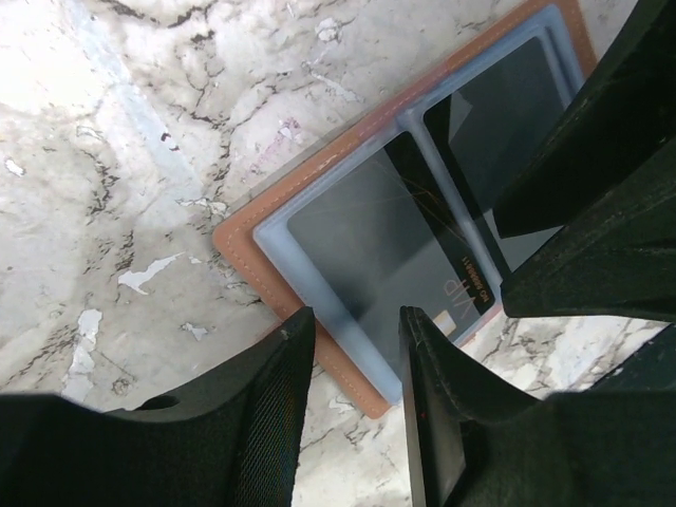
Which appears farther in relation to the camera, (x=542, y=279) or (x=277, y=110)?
(x=277, y=110)

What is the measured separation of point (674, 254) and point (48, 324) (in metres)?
0.18

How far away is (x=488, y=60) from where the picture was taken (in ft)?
0.52

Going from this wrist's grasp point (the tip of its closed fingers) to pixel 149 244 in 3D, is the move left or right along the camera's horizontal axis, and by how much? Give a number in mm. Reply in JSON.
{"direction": "left", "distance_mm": 65}

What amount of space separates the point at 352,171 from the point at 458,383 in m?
0.09

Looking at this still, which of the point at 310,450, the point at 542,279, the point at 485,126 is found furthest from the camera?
the point at 310,450

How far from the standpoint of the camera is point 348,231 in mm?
159

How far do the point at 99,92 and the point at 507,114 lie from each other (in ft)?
0.44

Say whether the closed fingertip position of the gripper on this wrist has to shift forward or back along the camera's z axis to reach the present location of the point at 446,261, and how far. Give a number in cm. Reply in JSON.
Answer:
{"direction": "forward", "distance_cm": 2.6}

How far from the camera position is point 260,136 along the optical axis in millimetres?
151

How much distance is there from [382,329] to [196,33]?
0.12m

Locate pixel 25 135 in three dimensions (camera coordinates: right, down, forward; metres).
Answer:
(-0.085, -0.032, 0.133)

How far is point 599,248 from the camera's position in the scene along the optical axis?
0.362ft

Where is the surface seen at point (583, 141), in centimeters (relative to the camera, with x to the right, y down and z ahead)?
(7.4, -3.4, 13.2)

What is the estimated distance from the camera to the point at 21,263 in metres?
0.14

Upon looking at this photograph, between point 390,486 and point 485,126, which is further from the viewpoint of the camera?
point 390,486

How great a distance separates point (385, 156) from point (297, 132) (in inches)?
1.19

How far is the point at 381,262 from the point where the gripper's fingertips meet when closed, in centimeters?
2.6

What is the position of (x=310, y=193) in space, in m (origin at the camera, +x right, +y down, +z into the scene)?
(-0.009, -0.019, 0.152)

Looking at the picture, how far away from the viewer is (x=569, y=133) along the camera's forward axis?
132 mm

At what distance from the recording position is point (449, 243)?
174mm

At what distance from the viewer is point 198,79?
0.14 m

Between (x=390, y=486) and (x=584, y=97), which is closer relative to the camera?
(x=584, y=97)

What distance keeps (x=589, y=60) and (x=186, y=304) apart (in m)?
0.18

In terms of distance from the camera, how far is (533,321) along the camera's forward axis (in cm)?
21.1

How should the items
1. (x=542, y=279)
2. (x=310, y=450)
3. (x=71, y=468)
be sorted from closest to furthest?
(x=71, y=468) < (x=542, y=279) < (x=310, y=450)

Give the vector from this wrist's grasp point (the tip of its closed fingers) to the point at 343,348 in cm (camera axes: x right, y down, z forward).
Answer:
(-0.4, 1.5, 2.4)
